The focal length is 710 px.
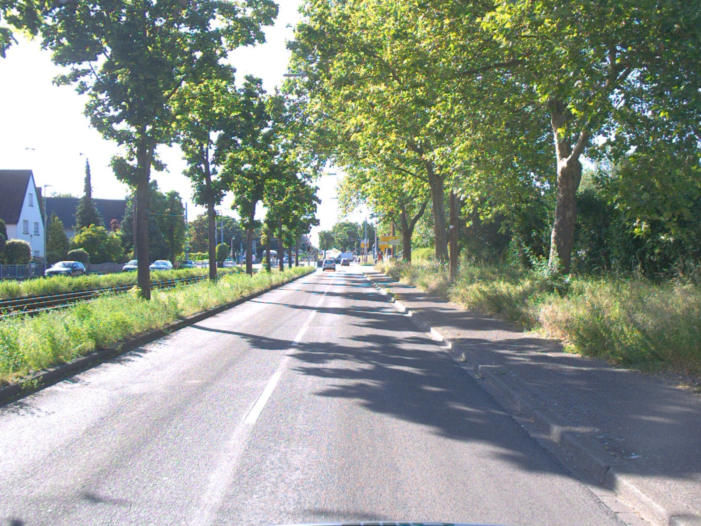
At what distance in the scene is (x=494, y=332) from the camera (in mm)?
13590

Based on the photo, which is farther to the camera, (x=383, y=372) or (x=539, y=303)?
(x=539, y=303)

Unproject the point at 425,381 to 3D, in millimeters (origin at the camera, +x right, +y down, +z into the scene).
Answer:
(944, 1420, 8878)

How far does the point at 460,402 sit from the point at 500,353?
10.7 ft

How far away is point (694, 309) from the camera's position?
866 cm

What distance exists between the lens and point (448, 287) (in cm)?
2528

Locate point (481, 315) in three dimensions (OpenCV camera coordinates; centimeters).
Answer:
(313, 119, 1679)

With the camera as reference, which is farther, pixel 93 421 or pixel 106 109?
pixel 106 109

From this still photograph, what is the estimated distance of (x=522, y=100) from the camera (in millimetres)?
14172

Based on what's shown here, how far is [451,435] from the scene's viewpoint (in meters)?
6.25

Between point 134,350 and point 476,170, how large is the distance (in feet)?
40.2

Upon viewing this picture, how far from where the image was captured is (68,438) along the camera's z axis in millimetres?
6099

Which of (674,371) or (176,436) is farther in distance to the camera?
(674,371)

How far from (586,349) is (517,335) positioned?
2614 millimetres

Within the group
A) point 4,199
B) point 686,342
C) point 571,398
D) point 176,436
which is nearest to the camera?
point 176,436

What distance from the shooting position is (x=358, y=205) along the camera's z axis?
57.3 metres

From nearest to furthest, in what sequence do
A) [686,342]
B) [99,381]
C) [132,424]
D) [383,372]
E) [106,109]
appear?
[132,424] → [686,342] → [99,381] → [383,372] → [106,109]

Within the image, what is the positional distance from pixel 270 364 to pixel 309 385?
6.26 feet

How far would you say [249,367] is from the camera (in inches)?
391

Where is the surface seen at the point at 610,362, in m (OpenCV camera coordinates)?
(3.45, 1.26, 9.36)

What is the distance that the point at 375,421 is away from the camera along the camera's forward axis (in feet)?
22.1

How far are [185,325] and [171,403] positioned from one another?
8.52 metres

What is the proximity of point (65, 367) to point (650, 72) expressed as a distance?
28.6 feet
